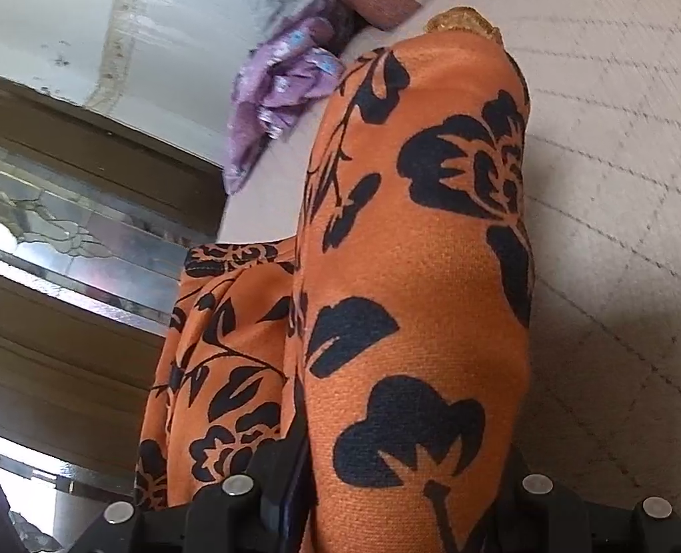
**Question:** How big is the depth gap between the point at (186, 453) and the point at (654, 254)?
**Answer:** ~3.5 cm

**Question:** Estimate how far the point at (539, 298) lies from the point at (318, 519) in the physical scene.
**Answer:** ~14.5 cm

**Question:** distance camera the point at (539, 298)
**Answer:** ~17.2 cm

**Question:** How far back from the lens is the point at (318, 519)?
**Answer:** ~7.1 cm

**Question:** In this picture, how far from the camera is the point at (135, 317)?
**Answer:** ~107.3 cm

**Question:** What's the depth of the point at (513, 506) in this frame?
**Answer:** ~6.9 cm

